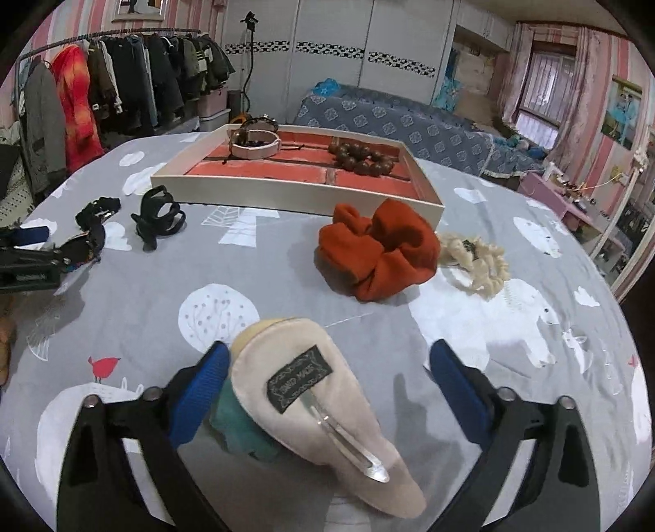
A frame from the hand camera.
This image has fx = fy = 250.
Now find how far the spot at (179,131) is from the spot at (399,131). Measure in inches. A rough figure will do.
74 inches.
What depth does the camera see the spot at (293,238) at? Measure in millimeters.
224 millimeters.
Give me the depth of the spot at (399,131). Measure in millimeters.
1340 millimeters.
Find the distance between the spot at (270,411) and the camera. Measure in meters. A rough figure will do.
0.09 meters.
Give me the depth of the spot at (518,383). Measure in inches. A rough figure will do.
5 inches.
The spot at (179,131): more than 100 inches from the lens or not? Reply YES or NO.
NO.
